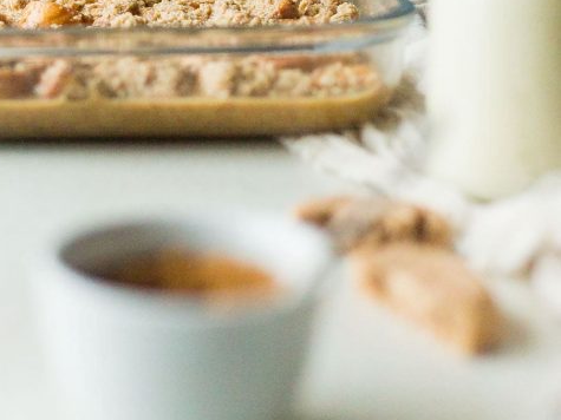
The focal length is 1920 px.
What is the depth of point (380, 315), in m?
0.759
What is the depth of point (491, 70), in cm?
82.6
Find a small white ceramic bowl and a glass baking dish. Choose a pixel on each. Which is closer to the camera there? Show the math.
Small white ceramic bowl: at (181, 339), depth: about 66.9 cm
Glass baking dish: at (122, 58), depth: about 88.2 cm
Depths: 66.9 < 88.2
Closer: small white ceramic bowl
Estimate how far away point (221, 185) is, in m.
0.870
